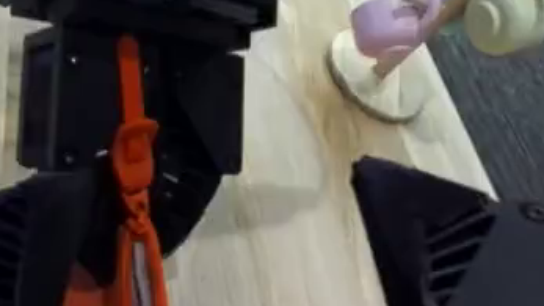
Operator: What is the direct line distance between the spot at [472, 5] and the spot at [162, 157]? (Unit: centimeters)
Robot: 29.4cm
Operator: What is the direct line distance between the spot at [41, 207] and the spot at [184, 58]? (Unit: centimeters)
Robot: 9.8cm
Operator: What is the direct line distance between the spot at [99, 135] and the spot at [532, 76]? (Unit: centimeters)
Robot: 284.9cm
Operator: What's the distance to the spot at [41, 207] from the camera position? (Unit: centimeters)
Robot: 15.3cm
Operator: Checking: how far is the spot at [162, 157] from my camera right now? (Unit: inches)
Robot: 9.3in
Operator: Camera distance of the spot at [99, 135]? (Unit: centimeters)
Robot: 20.3cm
